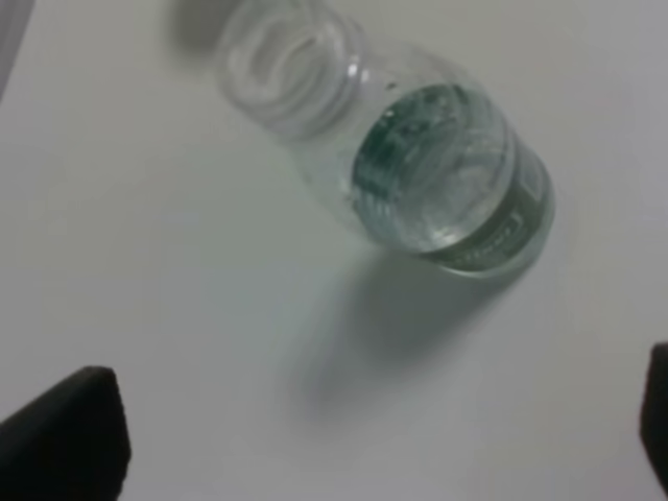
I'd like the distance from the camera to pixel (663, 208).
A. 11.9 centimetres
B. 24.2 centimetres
B.
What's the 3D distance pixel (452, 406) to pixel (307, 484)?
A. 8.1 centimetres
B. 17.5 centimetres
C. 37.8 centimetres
A.
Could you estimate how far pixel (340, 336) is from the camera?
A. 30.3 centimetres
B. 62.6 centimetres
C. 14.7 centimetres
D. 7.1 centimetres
A.
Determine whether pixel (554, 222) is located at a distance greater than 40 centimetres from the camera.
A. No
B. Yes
A.
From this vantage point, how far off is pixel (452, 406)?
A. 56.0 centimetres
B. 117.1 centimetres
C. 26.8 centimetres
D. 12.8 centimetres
C.
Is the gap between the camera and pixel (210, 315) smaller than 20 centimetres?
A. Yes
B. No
B.
